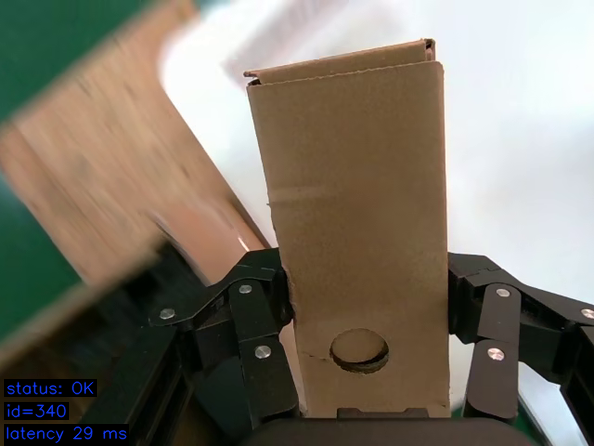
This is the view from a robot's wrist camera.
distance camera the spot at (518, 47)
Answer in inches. The depth is 16.5in.
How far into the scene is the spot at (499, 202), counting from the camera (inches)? Looks like 17.4in.
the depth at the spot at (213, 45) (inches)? I'd say 18.0in.
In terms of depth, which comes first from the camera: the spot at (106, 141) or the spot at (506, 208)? The spot at (506, 208) is closer.
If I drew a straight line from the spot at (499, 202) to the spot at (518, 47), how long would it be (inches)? That's roughly 6.6in.
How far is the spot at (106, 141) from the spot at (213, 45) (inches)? 7.0in or so.
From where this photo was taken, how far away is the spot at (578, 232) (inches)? The camera is 17.3in from the spot at (578, 232).
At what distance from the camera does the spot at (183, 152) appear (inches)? That's 19.8in.
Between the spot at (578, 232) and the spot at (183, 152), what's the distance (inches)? About 18.7in apart.
